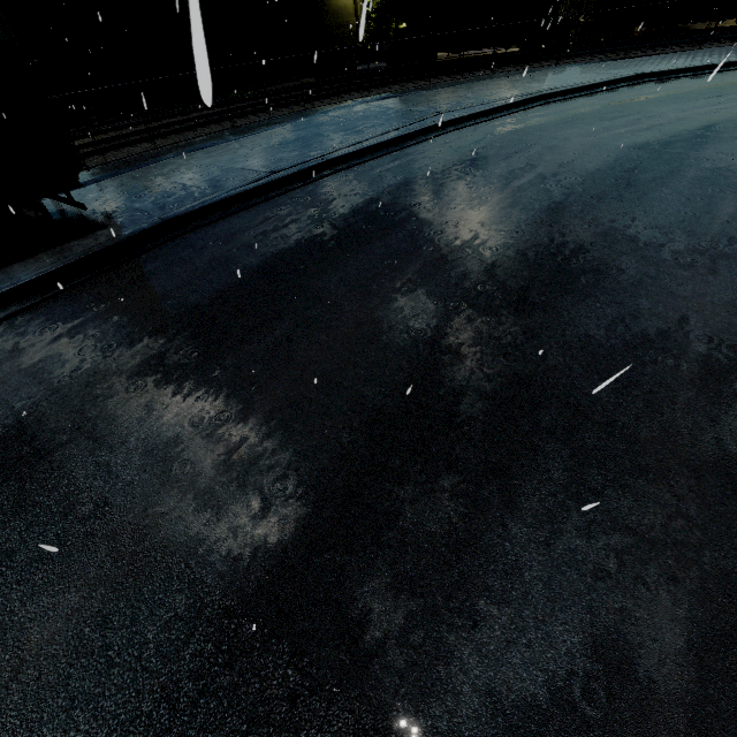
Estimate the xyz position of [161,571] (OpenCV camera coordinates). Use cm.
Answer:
(-163, 160, 290)

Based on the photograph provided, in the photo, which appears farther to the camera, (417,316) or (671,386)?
(417,316)

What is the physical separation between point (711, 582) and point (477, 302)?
3657mm

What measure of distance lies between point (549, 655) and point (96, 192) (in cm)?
1365

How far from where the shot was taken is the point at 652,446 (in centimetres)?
329

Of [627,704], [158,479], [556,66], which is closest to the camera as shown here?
[627,704]

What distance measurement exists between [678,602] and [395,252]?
564cm

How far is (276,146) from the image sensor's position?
12336 mm

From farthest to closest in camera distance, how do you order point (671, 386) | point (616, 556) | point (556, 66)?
point (556, 66), point (671, 386), point (616, 556)

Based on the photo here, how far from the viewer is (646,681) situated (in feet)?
7.16

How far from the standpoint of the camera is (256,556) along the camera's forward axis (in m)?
2.92

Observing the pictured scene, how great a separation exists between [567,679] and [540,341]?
10.7 feet

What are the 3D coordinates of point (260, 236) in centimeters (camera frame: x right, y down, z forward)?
(-222, -272, 761)

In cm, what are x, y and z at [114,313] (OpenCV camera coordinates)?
(-406, -87, 589)

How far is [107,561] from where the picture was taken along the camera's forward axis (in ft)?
9.86

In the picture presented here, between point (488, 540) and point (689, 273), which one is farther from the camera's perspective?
point (689, 273)

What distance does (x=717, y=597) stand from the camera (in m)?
2.45

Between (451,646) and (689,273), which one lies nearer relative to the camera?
(451,646)

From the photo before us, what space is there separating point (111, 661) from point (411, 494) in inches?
94.6

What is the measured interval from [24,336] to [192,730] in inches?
238

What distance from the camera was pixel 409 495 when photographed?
3170 mm

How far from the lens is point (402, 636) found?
2453 mm

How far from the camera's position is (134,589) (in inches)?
111
